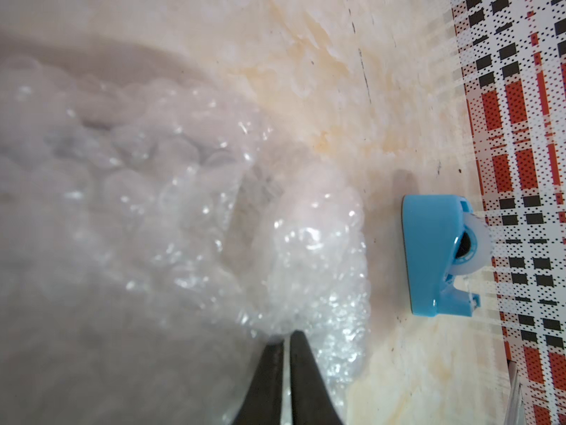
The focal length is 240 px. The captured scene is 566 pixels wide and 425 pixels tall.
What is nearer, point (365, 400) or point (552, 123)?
point (365, 400)

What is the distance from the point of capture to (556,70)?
0.405 m

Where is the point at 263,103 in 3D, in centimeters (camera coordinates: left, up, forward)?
(1.0, 5.2, 12.0)

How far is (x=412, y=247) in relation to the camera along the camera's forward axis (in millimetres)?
211

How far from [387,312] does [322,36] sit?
19.2 centimetres

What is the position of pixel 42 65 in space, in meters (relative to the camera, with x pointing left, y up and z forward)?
(0.068, 0.039, 0.066)

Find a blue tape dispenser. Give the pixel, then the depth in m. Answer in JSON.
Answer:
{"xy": [437, 258], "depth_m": 0.200}

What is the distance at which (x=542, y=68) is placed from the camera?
1.364 feet

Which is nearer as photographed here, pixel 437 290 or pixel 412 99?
pixel 437 290

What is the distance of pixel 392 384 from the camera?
0.588ft

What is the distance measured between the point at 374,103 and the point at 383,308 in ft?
0.509

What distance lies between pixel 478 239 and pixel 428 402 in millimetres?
144

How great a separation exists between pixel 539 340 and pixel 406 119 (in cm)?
55.0

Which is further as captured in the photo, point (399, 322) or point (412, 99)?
point (412, 99)

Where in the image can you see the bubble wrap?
(198, 220)

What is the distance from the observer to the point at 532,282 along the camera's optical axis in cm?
46.8

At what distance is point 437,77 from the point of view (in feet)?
1.073

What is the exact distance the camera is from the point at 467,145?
401 millimetres

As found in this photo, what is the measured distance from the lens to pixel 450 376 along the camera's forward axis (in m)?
0.253
